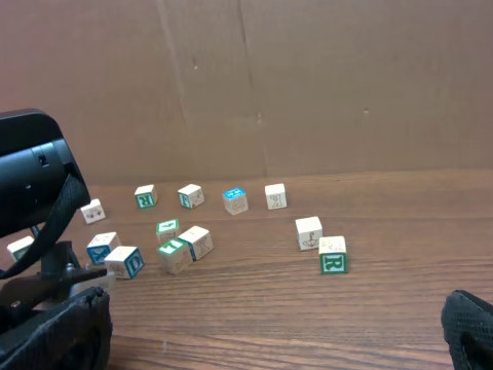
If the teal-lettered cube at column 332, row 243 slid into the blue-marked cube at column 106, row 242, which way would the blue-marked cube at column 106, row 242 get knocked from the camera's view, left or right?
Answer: left
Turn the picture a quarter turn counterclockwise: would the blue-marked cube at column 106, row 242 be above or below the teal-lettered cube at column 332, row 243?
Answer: below
